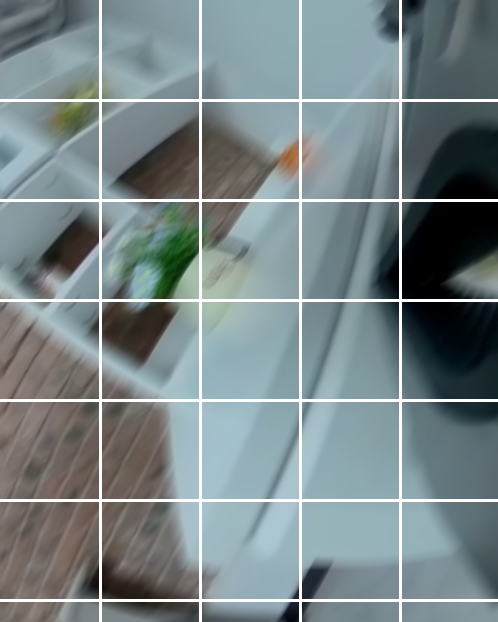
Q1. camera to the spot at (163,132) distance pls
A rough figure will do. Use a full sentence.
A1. Looking through the camera, the spot at (163,132) is about 75 cm away.

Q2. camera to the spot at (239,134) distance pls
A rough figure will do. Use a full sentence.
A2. Along the camera's viewing axis, the spot at (239,134) is 90 cm out.

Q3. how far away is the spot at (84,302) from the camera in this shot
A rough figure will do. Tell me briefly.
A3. The spot at (84,302) sits 45 cm from the camera.

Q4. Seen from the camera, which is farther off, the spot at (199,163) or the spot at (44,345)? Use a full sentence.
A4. As for the spot at (199,163) and the spot at (44,345), the farther away is the spot at (199,163).

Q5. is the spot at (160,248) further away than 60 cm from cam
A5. No.

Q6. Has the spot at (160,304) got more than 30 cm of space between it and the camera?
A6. Yes.

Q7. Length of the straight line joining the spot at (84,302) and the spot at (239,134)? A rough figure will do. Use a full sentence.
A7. The estimated distance from the spot at (239,134) to the spot at (84,302) is 92 cm.

